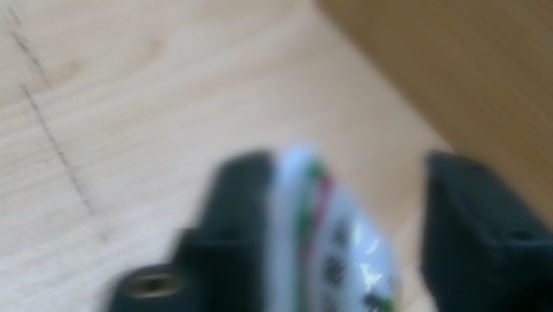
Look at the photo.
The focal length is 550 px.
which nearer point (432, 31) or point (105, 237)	point (105, 237)
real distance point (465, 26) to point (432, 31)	1.6 cm
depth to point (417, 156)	20.5 cm
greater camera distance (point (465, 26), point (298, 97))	point (298, 97)
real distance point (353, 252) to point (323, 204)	1.1 cm
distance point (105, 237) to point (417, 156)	11.3 cm
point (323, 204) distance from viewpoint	10.2 cm
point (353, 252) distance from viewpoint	10.1 cm
